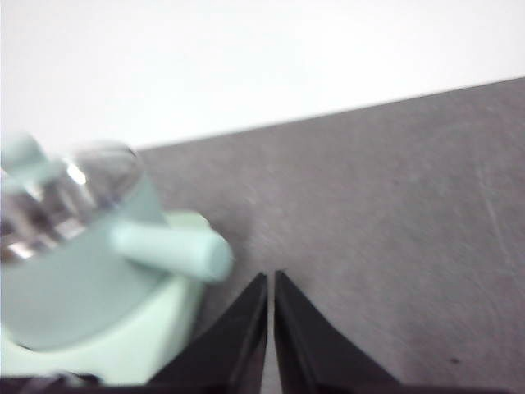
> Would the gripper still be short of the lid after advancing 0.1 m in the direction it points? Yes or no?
yes
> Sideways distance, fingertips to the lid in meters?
0.168 m to the left, more or less.
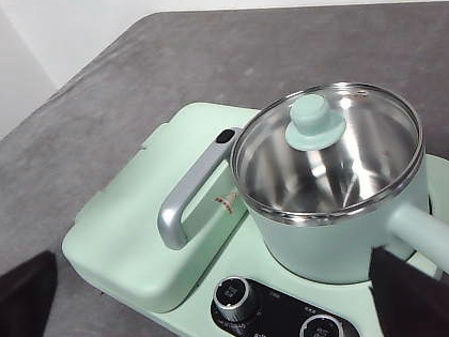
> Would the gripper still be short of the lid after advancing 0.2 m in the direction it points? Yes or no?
yes
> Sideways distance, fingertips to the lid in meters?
0.098 m to the right, more or less.
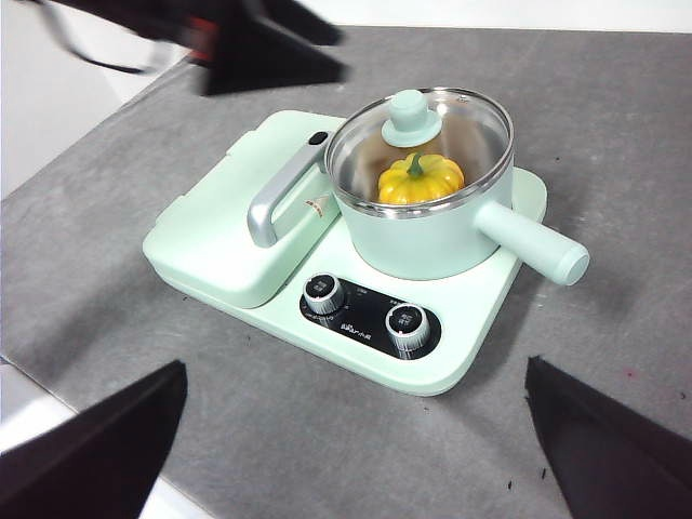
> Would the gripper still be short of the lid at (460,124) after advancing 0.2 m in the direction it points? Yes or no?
yes
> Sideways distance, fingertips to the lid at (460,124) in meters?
0.092 m to the right, more or less.
